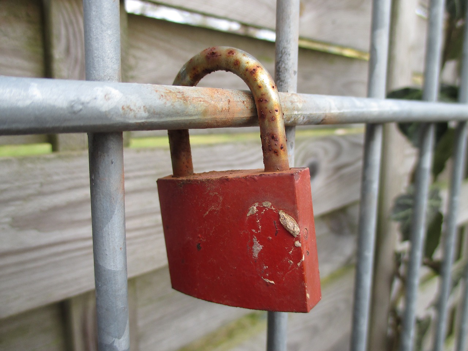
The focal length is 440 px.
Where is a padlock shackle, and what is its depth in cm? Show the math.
Location: (260, 98)
Endpoints: (202, 51), (274, 170)
Apparent span = sqrt((274 - 202)**2 + (170 - 51)**2) = 139 px
Actual span ~ 3.6 cm
Depth = focal length * actual span / apparent span = 440 * 3.6 / 139 = 11.4 cm
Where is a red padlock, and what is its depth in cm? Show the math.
Location: (241, 210)
Endpoints: (219, 46), (254, 309)
Apparent span = sqrt((254 - 219)**2 + (309 - 46)**2) = 265 px
Actual span ~ 6.9 cm
Depth = focal length * actual span / apparent span = 440 * 6.9 / 265 = 11.5 cm
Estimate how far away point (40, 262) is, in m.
0.15
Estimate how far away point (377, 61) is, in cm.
16.6
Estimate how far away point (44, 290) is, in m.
0.15
